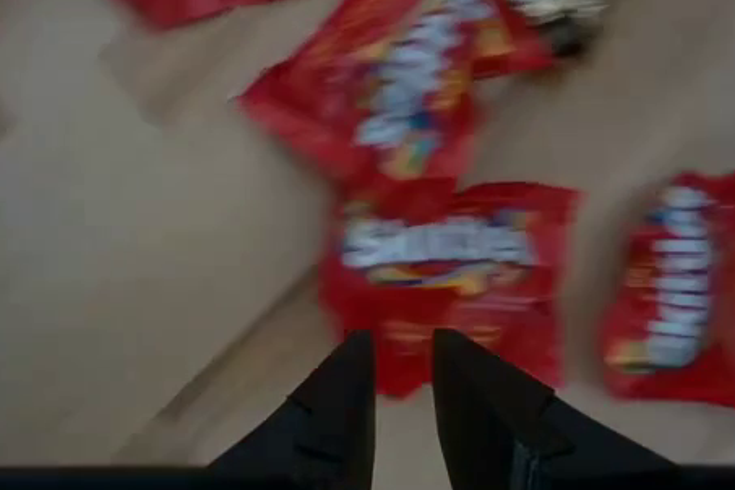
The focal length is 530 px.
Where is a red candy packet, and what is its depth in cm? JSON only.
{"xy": [688, 315], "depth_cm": 15.4}
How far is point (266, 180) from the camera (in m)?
0.163
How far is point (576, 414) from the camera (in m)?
0.068
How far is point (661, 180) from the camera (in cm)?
17.2
